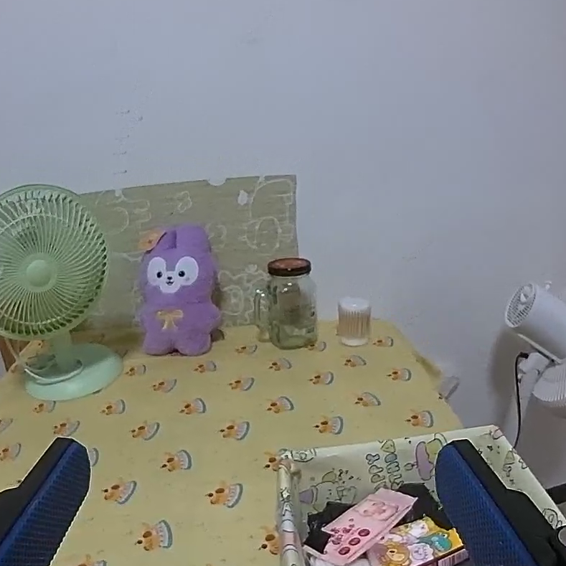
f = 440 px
Suppose something hits the purple plush toy on the side opposite the green desk fan. Does the purple plush toy move right or left in the image?
Answer:
left
To shove the purple plush toy toward the middle of the image, which side of it do you press on, left or right?
Answer:
left
After a vertical flip of this frame, where would the green desk fan appear: right or left?
Answer:
left
